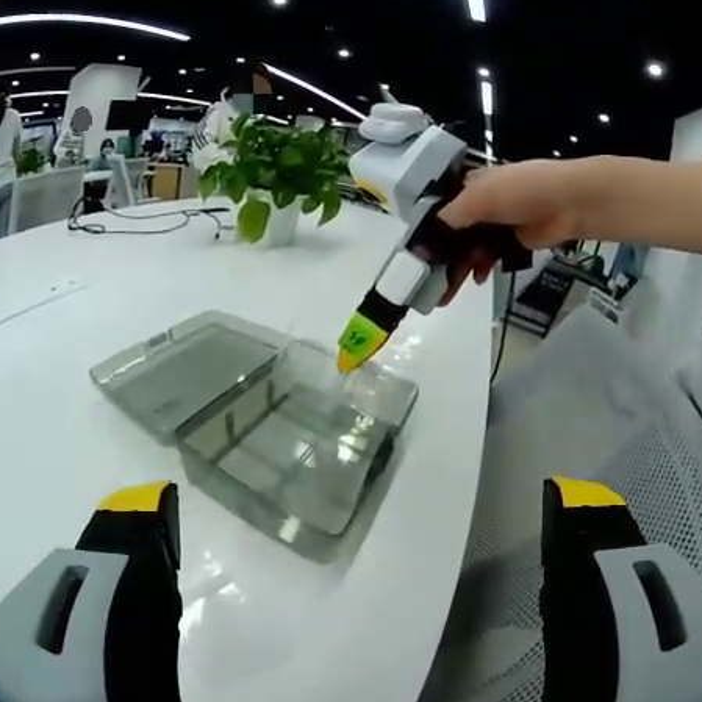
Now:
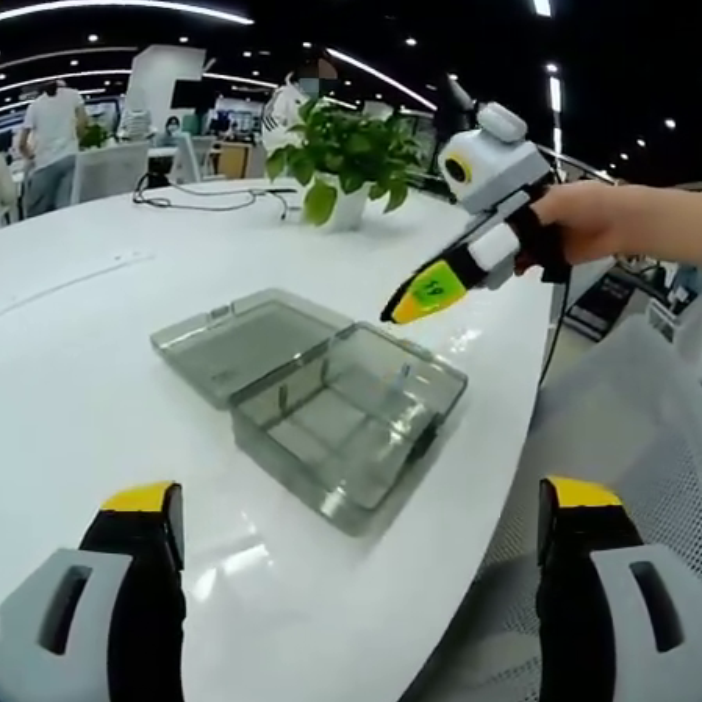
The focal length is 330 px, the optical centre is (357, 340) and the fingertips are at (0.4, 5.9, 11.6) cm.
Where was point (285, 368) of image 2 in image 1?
[230, 393]
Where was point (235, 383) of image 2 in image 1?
[179, 415]
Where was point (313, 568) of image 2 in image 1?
[285, 600]
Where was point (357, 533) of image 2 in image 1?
[325, 560]
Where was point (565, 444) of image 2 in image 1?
[527, 444]
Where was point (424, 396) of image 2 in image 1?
[375, 409]
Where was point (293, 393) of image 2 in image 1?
[240, 419]
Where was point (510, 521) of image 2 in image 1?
[481, 523]
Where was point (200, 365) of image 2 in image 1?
[142, 397]
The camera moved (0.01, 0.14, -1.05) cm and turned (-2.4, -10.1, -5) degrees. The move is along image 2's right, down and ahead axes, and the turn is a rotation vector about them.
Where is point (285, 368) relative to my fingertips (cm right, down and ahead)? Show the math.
Match in image 1: (230, 393)
Lens distortion: small
Without the rotation = (230, 393) rotated by (2.4, 10.1, 5) degrees = (290, 368)
Disparity in x = 290 − 285 = 5 px, too small to triangulate
Depth ≈ 24.4 cm
Right of the camera = (x − centre x) × depth / focal length = (285 − 357) × 24.4 / 330 = -5.3 cm
Down from the camera = (y − centre y) × depth / focal length = (368 − 340) × 24.4 / 330 = 2.1 cm
From the fingertips = (right, down, depth) − fingertips = (-5.3, 2.1, 24.4) − (0.4, 5.9, 11.6) = (-5.7, -3.8, 12.8) cm
Between the fingers? no
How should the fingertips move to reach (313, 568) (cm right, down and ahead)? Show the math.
Match in image 1: (285, 600)
Lens distortion: too large to triangulate
Depth ≈ 16.1 cm
Right of the camera ≈ -2.6 cm
Down from the camera ≈ 13.5 cm
From the fingertips = (right, down, depth) − fingertips = (-2.6, 13.5, 16.1) − (0.4, 5.9, 11.6) = (-3.0, 7.6, 4.5) cm
Between the fingers? no
